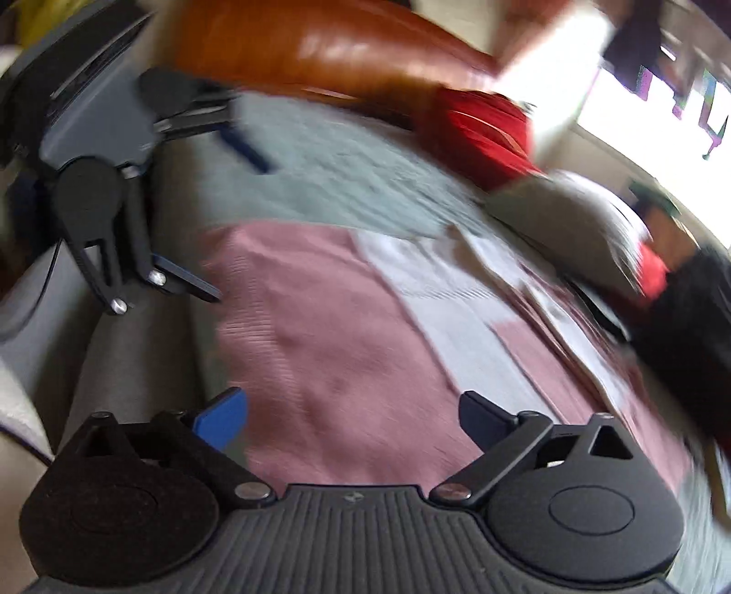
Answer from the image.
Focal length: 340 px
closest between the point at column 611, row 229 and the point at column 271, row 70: The point at column 611, row 229
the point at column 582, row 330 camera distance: 43.7 centimetres
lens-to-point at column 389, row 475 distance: 17.9 centimetres
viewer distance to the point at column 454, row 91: 107.2 centimetres
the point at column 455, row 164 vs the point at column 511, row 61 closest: The point at column 455, row 164
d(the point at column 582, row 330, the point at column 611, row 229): 37.7 centimetres
